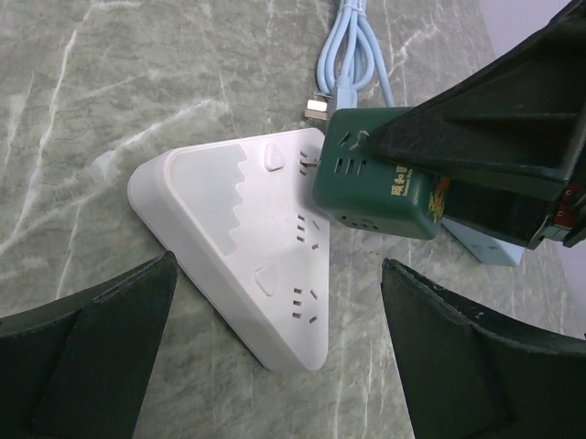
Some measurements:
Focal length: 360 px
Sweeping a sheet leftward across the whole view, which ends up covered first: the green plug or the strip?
The green plug.
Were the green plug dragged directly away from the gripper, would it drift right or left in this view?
Right.
